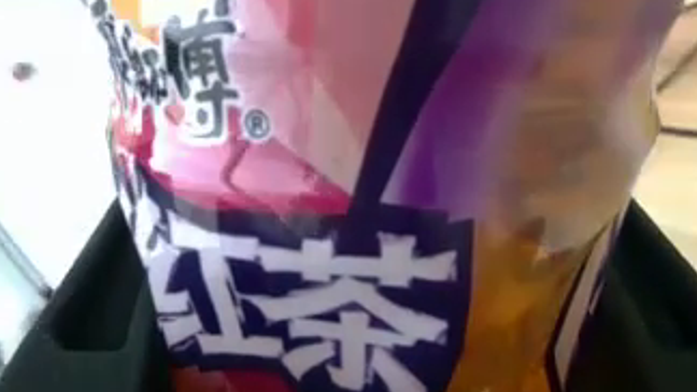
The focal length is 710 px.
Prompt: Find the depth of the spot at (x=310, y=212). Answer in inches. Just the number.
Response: 2.5

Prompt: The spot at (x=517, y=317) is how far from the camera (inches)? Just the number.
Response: 2.9

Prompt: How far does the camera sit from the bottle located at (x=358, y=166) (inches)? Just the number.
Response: 2.5

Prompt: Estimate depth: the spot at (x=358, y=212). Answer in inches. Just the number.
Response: 2.5

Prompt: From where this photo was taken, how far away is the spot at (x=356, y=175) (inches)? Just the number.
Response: 2.5

